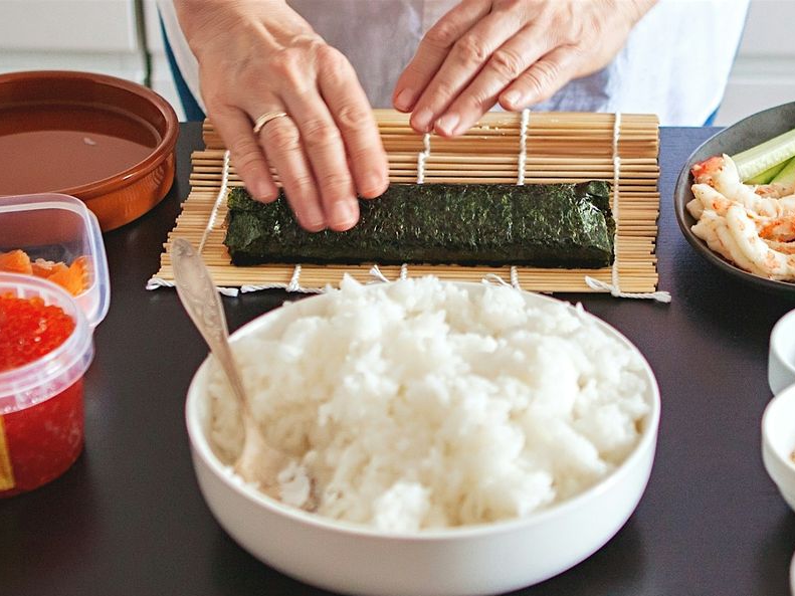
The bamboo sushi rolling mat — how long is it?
0.281 m

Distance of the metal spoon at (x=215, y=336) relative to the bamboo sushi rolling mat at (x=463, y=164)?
0.312 m

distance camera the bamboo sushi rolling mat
1.079 m

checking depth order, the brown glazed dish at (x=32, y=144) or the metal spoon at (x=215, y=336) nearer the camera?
the metal spoon

